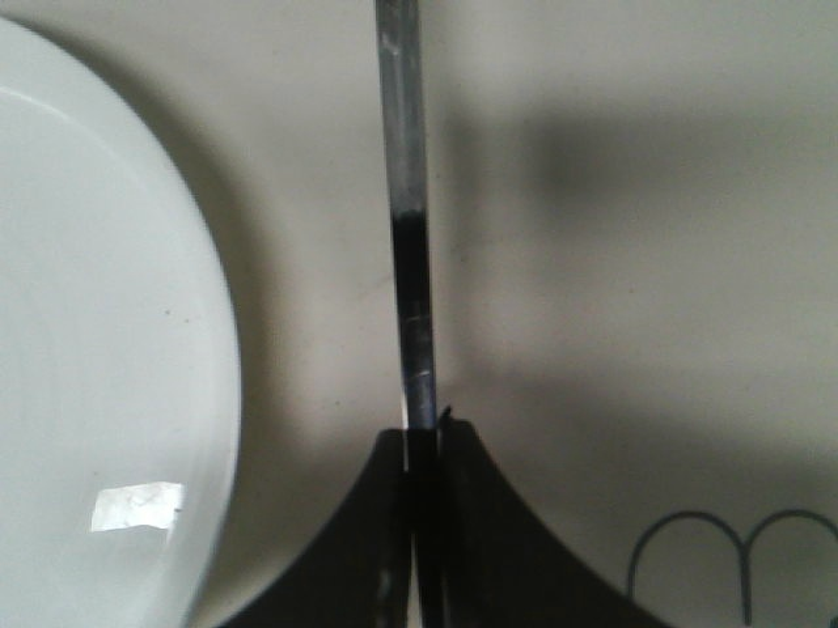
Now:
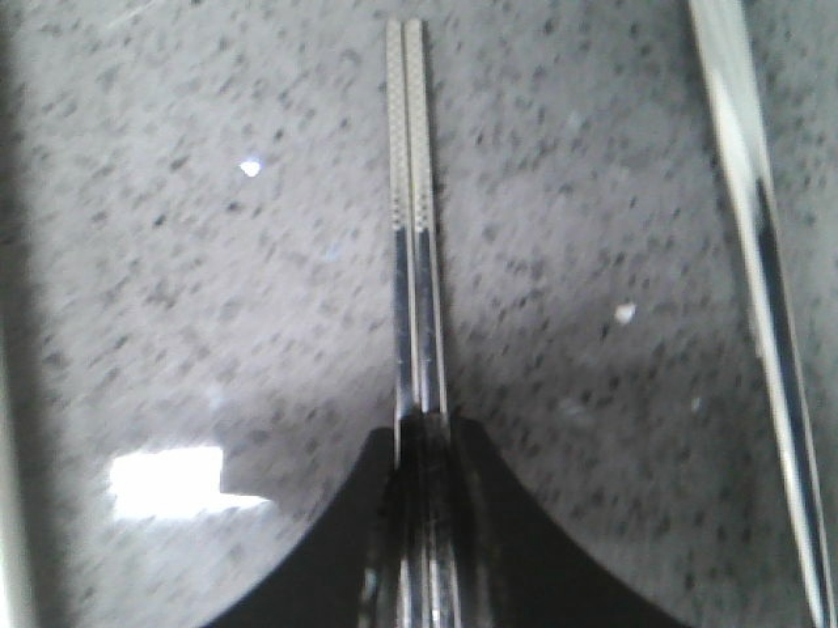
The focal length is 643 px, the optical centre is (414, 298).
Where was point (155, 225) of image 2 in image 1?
out of view
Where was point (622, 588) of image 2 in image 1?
on the gripper
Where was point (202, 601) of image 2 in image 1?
out of view
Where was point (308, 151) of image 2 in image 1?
out of view
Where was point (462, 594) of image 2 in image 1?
on the gripper
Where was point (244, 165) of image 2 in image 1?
out of view
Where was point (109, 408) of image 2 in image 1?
out of view
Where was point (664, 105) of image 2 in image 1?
out of view
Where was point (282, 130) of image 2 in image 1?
out of view
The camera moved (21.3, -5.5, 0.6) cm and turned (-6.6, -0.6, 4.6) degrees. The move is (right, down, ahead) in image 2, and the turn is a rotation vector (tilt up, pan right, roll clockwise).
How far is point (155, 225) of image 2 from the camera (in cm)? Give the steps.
Same point in image 1: out of view, so can't triangulate
Estimated depth ≈ 13.2 cm
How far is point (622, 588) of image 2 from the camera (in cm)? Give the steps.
Same point in image 1: it moves with the camera, so can't triangulate
Estimated depth ≈ 6.7 cm
